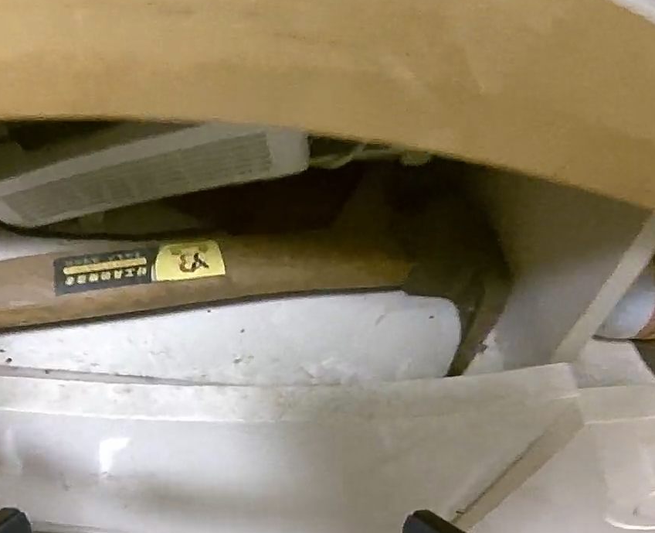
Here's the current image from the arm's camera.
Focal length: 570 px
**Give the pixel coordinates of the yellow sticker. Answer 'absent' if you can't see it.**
191,261

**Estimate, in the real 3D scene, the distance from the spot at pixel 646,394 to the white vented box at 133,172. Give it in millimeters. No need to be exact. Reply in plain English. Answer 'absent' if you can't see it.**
The estimated distance from the white vented box at 133,172 to the spot at pixel 646,394 is 219 mm.

